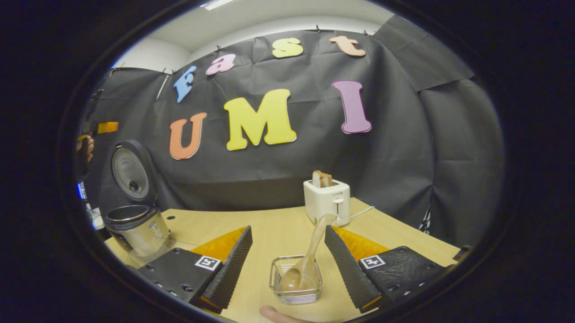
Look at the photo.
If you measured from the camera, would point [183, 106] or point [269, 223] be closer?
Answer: Point [269, 223].
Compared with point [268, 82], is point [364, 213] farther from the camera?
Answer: No.
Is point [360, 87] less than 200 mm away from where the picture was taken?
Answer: No.
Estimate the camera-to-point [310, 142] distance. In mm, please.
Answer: About 635 mm.
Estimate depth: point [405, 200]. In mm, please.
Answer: About 570 mm.
